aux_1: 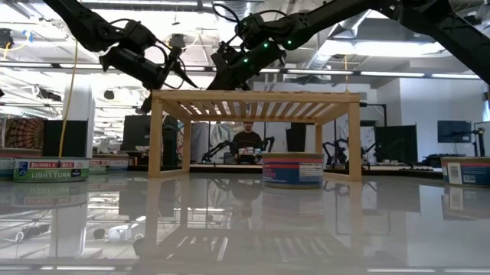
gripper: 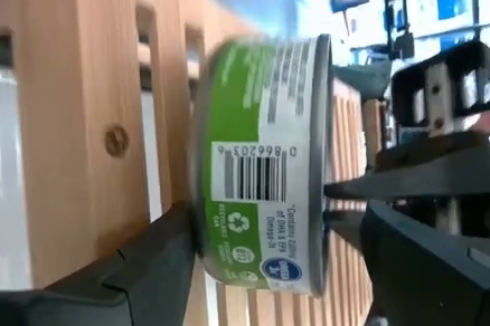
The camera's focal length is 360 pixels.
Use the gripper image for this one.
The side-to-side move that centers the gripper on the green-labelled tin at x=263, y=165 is 0.005 m left.
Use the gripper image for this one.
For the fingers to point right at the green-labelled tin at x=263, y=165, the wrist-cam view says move up.
